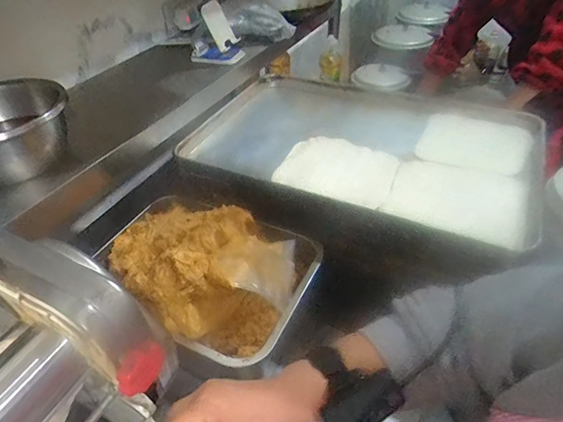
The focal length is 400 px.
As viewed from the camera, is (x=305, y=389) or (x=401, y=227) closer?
(x=305, y=389)

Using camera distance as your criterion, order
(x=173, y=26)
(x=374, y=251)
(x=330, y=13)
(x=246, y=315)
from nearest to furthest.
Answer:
(x=246, y=315)
(x=374, y=251)
(x=173, y=26)
(x=330, y=13)

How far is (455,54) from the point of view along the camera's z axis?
5.408 feet

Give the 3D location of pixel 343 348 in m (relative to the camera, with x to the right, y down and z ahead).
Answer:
(0.060, 0.133, 0.384)

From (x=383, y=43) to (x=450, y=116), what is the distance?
1.74 m

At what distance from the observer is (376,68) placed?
212.4cm

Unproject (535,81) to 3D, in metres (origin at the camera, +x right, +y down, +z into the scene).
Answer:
(0.733, -0.373, 1.177)

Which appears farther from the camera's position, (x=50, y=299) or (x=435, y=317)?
(x=435, y=317)

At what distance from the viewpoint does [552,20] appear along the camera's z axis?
108.2 centimetres

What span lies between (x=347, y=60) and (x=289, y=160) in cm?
181.1

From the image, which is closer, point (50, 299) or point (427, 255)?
point (50, 299)

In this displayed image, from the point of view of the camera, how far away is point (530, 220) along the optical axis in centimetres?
71.0

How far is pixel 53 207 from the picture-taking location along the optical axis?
0.72 meters

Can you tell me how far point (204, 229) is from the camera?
2.024 feet

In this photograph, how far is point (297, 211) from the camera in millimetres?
640

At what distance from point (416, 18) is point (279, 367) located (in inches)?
100.62

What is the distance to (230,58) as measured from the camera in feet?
2.84

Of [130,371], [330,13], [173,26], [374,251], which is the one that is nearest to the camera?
[130,371]

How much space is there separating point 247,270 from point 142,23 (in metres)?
0.75

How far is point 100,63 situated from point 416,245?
2.495 ft

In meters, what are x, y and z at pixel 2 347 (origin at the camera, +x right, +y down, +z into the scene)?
(-0.244, 0.119, 0.335)

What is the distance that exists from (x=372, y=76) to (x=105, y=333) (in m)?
2.12

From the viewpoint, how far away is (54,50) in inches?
30.61
